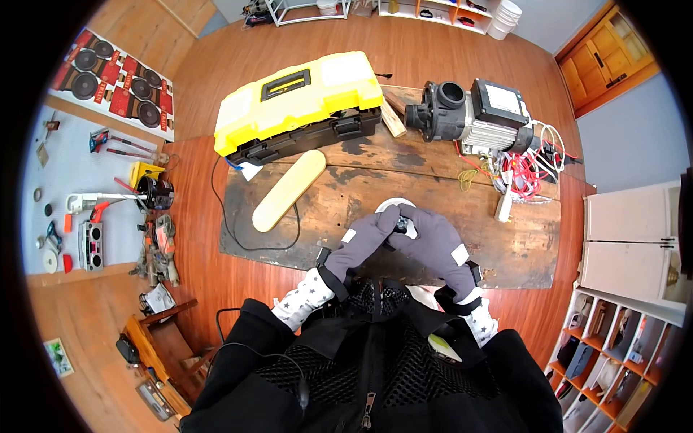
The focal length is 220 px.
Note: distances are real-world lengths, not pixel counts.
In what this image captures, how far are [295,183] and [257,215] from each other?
0.153 meters

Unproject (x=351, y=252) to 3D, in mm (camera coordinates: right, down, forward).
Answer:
(-12, 52, 396)

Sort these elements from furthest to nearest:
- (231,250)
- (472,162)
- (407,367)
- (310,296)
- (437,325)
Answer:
1. (231,250)
2. (472,162)
3. (310,296)
4. (437,325)
5. (407,367)

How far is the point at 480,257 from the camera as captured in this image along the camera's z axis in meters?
0.578

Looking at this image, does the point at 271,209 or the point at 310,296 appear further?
the point at 271,209

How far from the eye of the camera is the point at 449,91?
399 mm

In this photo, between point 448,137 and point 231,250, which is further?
point 231,250

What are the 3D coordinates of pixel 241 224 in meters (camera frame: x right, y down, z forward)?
(-0.369, 0.002, 0.626)

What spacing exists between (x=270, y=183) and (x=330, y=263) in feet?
1.208

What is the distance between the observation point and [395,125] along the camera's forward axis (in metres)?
0.572

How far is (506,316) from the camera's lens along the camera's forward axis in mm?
1357

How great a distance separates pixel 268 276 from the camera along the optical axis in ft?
4.658

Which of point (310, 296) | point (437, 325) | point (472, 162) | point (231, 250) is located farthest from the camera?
point (231, 250)

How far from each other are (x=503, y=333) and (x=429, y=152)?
50.1 centimetres

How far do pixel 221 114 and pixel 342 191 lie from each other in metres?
0.396

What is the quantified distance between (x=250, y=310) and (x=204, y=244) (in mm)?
1575

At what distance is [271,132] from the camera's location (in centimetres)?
42.8

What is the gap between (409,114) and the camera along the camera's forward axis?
476 mm

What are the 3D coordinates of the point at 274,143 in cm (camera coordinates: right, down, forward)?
(-20.1, -19.0, 47.9)

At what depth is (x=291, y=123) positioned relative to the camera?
0.422 metres

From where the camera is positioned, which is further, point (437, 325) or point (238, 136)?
point (238, 136)

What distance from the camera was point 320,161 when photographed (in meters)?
0.596

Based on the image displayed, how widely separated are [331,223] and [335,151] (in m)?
0.207
